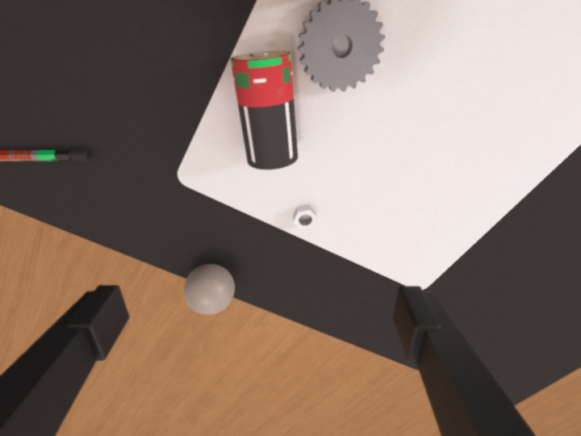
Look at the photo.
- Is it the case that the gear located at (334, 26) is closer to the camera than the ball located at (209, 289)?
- Yes.
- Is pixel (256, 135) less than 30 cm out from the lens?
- Yes.
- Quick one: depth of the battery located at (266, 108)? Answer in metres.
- Approximately 0.179 m.
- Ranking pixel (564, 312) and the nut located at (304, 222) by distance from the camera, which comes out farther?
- Pixel (564, 312).
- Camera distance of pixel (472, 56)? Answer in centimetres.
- Approximately 20.4 cm.
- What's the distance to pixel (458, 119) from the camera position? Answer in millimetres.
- Approximately 225 mm.
